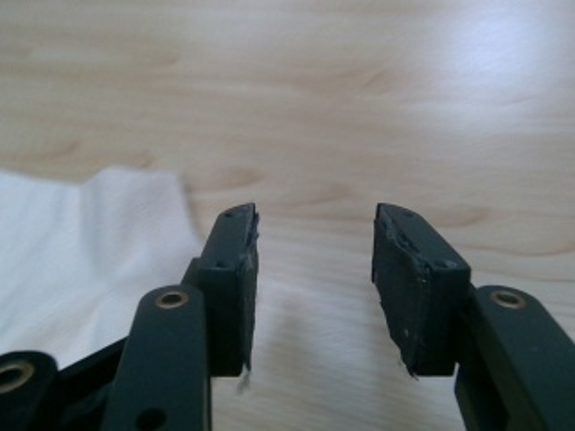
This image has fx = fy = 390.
Measured in 3D, the distance from the spot at pixel (0,182) to the spot at pixel (317,180) is 145 mm.
The depth of the spot at pixel (311,354) is 118 mm.
As the crow flies, the spot at pixel (168,302) to the spot at pixel (159,29) is 193 mm.
The actual distance between the spot at pixel (311,354) and the spot at pixel (33,124) is close to 177 mm.
